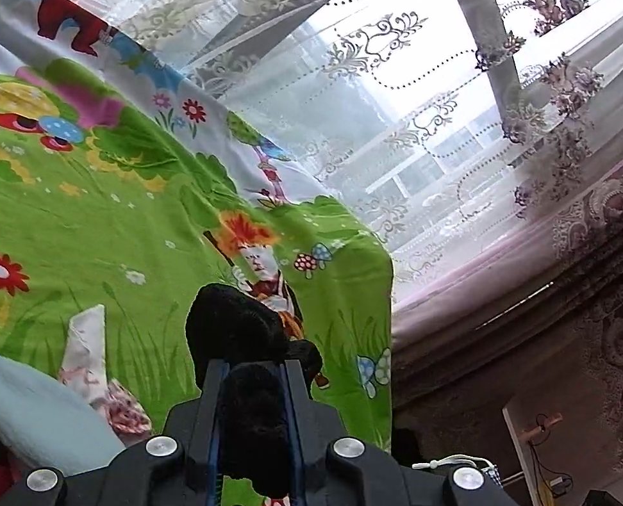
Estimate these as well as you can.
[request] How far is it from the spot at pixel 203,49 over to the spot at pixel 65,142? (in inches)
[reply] 11.6
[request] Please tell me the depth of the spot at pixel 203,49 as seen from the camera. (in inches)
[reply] 21.1
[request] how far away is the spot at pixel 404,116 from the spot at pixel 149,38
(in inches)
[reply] 20.2
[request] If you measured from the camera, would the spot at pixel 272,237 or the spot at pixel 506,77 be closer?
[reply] spot at pixel 272,237
